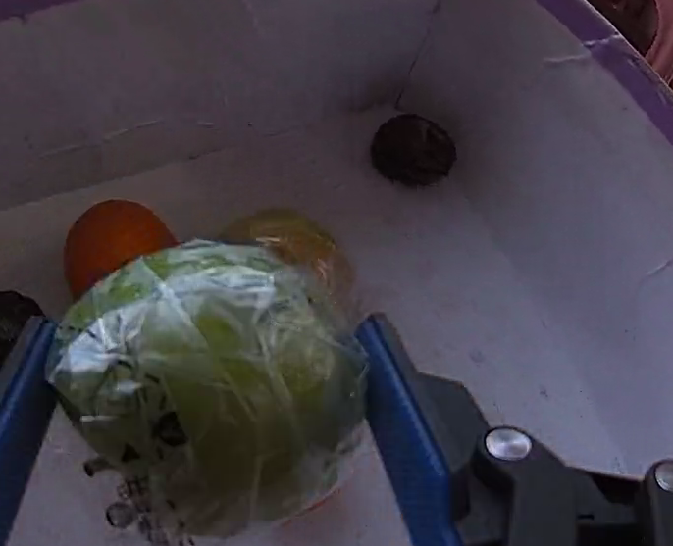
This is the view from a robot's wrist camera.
Q1. Estimate how far from the lens pixel (x=340, y=127) is. Roughly is fine.
A1. 0.29 meters

Q2. Which object has the greater depth, pixel (x=137, y=108) or pixel (x=85, y=370)?
A2. pixel (x=137, y=108)

Q3. Of the two, pixel (x=249, y=304) and pixel (x=614, y=193), which is closest to the camera?
A3. pixel (x=249, y=304)

Q4. Let me check the distance from pixel (x=614, y=193) to pixel (x=249, y=304). Roughly is fine.
A4. 0.18 meters

Q5. I'd like the distance from the camera to pixel (x=342, y=398). Roughly is fine.
A5. 0.11 meters

Q6. Depth of pixel (x=554, y=458) from the viewer? Roughly is fine.
A6. 0.08 meters

Q7. Pixel (x=137, y=108) to pixel (x=554, y=458), how far? Roughly is fine.
A7. 0.20 meters

